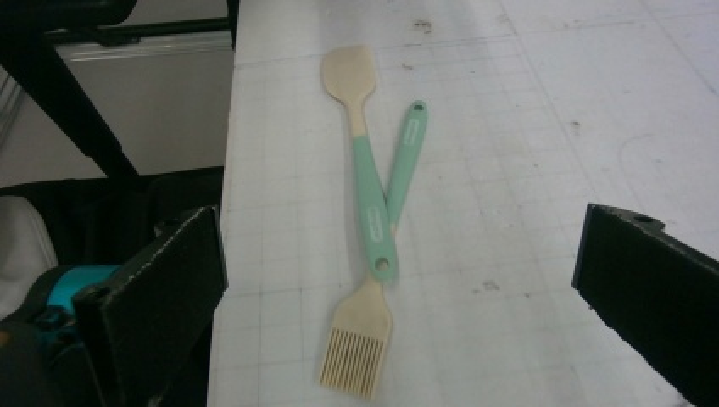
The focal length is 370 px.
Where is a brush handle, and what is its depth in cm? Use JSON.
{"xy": [416, 119], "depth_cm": 27.1}
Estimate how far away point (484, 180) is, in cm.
25.1
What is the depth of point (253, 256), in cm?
23.0
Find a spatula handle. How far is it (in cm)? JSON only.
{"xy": [379, 241], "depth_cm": 22.2}
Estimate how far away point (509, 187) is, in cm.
24.7
